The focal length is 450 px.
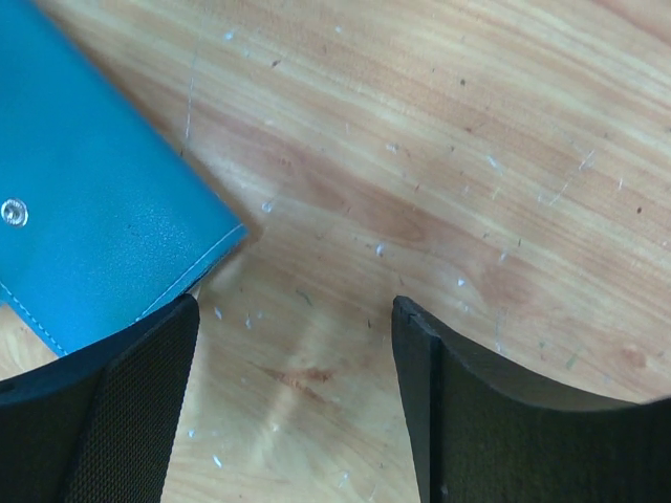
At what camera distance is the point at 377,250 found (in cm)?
15.1

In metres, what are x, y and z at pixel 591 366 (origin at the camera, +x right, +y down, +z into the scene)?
(0.086, 0.039, 0.156)

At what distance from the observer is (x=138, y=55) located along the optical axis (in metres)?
0.144

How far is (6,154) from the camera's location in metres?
0.134

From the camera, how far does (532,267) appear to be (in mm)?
152

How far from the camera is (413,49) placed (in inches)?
5.67

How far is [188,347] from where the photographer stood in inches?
5.30

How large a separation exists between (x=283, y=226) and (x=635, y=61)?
0.123 metres

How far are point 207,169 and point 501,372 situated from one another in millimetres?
109

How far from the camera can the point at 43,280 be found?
0.459 ft

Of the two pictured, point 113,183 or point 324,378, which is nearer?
point 113,183

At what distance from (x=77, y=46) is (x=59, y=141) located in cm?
3.5

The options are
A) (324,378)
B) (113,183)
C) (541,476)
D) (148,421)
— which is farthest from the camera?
(324,378)

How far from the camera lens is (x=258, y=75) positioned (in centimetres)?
14.5

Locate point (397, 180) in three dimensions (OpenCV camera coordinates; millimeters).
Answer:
(20, -23, 149)

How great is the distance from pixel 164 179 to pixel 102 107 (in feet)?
0.095

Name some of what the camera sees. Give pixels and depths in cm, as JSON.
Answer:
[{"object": "wallet", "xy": [51, 178], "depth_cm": 13.5}]

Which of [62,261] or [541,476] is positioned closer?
[541,476]
